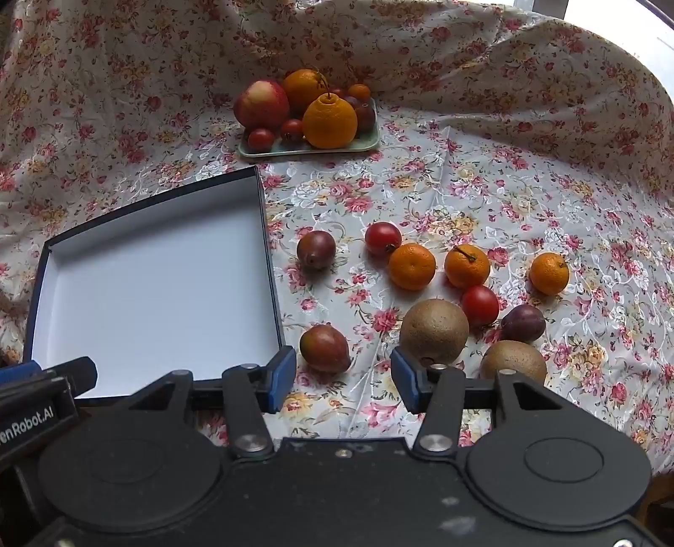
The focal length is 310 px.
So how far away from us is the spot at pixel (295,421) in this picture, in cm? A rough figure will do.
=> I'd say 21 cm.
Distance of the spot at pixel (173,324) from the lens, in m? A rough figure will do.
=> That's 0.26 m.
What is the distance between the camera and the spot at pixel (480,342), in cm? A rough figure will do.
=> 25 cm, roughly.
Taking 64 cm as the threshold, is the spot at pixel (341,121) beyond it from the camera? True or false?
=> False.
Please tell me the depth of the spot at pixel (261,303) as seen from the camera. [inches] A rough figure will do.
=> Estimated at 11 in.
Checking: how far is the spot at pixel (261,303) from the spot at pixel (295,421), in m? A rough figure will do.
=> Somewhere around 0.11 m.
